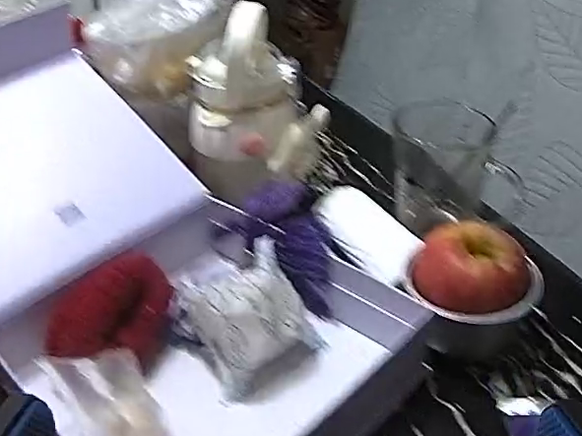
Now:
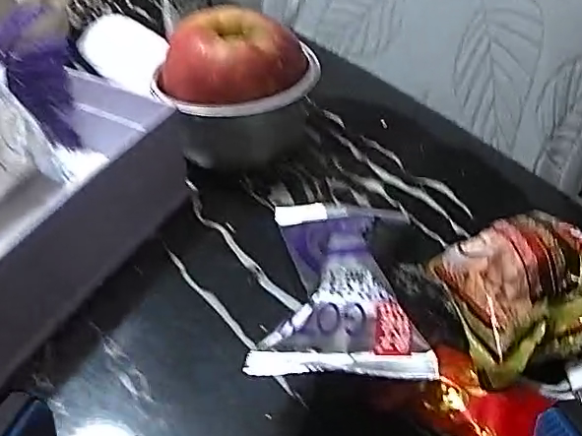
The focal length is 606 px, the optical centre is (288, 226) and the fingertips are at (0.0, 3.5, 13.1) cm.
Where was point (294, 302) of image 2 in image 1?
out of view
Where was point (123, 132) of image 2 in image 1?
[387, 323]
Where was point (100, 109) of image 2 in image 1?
[355, 293]
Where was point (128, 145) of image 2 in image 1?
[400, 344]
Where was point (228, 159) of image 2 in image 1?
[460, 349]
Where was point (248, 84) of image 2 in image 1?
[491, 297]
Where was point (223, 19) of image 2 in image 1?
[471, 234]
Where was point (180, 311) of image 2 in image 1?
out of view
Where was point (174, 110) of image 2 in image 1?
[432, 314]
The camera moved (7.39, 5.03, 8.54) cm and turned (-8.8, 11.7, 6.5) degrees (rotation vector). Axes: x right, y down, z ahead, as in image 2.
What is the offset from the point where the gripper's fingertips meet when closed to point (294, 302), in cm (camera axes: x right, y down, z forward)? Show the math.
Same point in image 1: out of view, so can't triangulate
Estimated depth ≈ 28.8 cm
Right of the camera = (x − centre x) × depth / focal length = (294 − 288) × 28.8 / 606 = 0.3 cm
Down from the camera = (y − centre y) × depth / focal length = (302 − 226) × 28.8 / 606 = 3.6 cm
Offset = (right, down, depth) − fingertips = (0.3, 3.6, 28.8) − (0.0, 3.5, 13.1) = (0.3, 0.1, 15.7) cm
Between the fingers? no
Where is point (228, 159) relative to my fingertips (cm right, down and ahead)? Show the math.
Same point in image 1: (460, 349)
Lens distortion: too large to triangulate
Estimated depth ≈ 33.9 cm
Right of the camera = (x − centre x) × depth / focal length = (228 − 288) × 33.9 / 606 = -3.4 cm
Down from the camera = (y − centre y) × depth / focal length = (159 − 226) × 33.9 / 606 = -3.7 cm
Offset = (right, down, depth) − fingertips = (-3.4, -3.7, 33.9) − (0.0, 3.5, 13.1) = (-3.4, -7.2, 20.8) cm
Between the fingers? no
